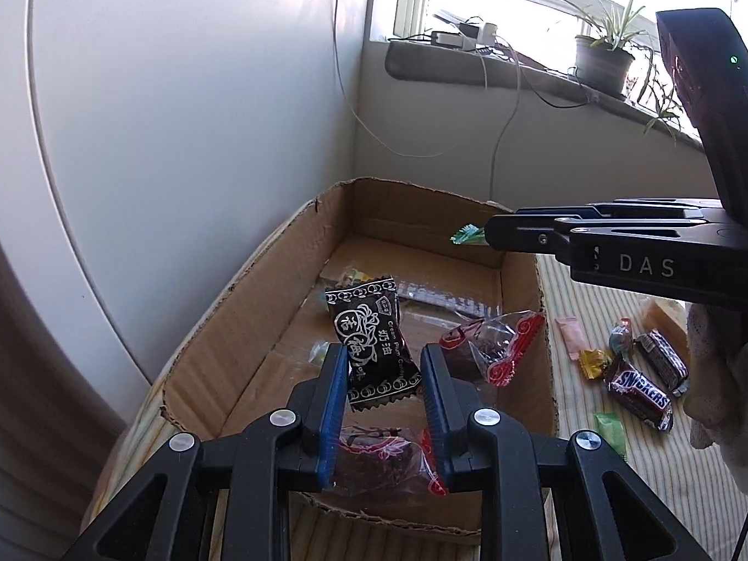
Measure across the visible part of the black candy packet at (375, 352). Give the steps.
Physical span ~ 4.7 cm
Edge pixels: (360, 283), (387, 402)
Apparent span = sqrt((387 - 360)**2 + (402 - 283)**2) = 122 px
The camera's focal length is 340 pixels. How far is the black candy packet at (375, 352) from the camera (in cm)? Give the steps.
Distance = focal length * physical span / apparent span = 340 * 4.7 / 122 = 13.1 cm
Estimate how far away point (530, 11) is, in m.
0.986
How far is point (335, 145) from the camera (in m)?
0.555
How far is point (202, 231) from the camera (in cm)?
24.4
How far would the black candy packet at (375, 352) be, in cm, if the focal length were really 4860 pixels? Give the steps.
Distance = focal length * physical span / apparent span = 4860 * 4.7 / 122 = 187.2 cm
